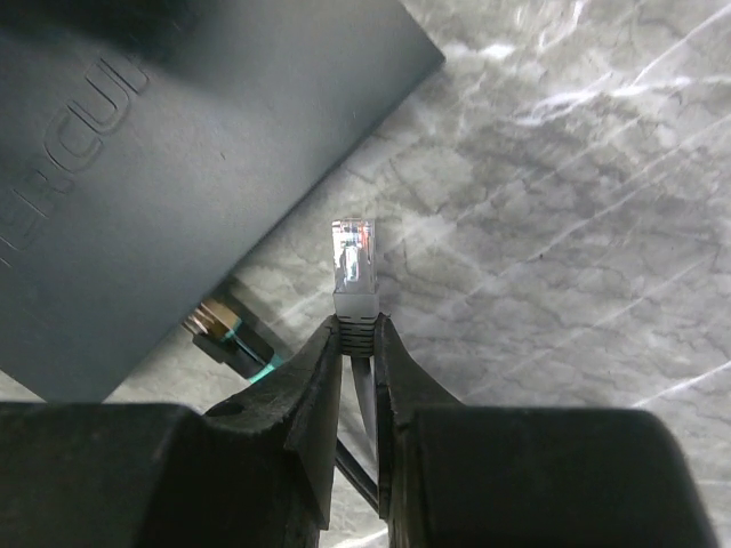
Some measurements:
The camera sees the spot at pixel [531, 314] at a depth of 5.9 inches.
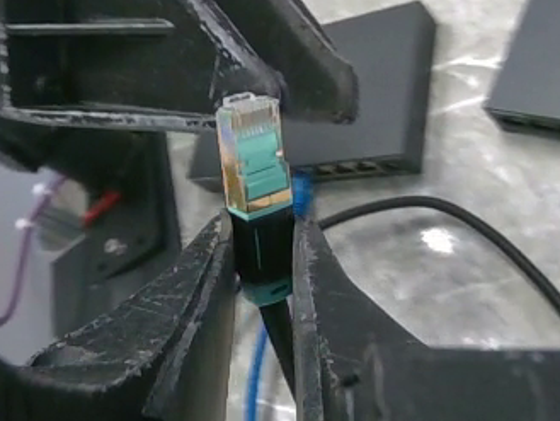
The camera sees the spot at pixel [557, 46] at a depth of 12.3 inches.
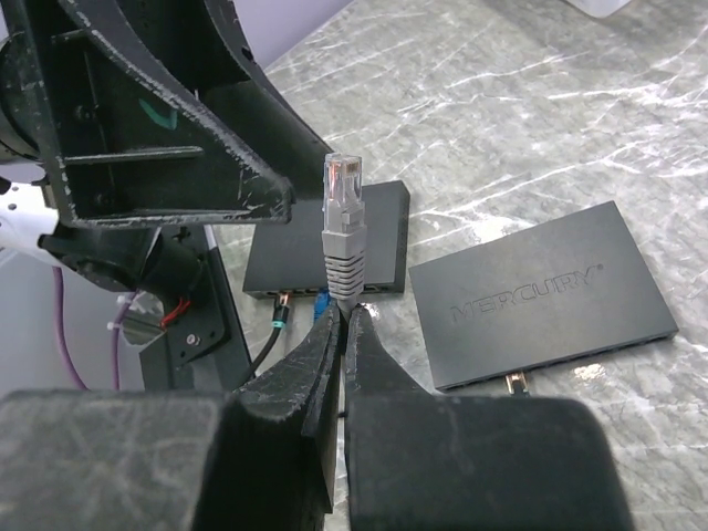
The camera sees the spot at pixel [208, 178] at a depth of 5.7 inches.
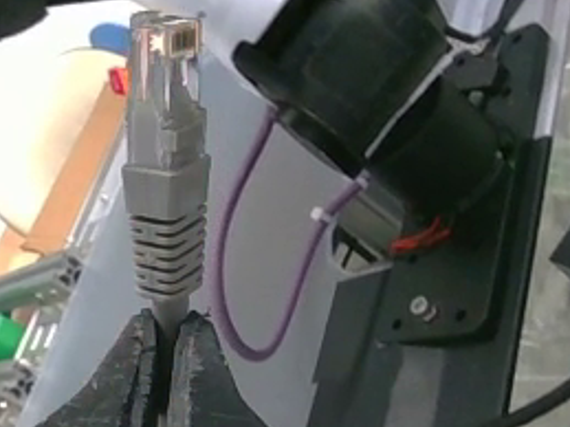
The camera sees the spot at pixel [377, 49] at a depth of 15.3 inches.
